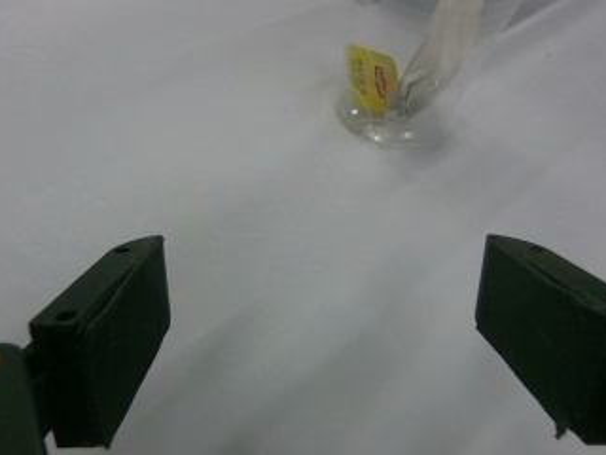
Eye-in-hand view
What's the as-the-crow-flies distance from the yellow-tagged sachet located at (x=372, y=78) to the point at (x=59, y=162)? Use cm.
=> 12.5 centimetres
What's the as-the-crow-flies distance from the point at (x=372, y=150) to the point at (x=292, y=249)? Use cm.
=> 6.0 centimetres
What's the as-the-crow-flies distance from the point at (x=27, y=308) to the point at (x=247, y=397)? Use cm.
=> 7.2 centimetres
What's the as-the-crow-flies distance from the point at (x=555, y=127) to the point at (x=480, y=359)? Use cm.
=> 12.7 centimetres
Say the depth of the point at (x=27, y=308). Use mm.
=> 121 millimetres
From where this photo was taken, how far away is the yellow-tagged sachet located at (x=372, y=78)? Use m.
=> 0.161 metres
